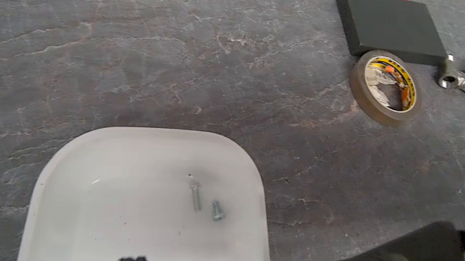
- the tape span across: 9.7 cm
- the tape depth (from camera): 46.2 cm
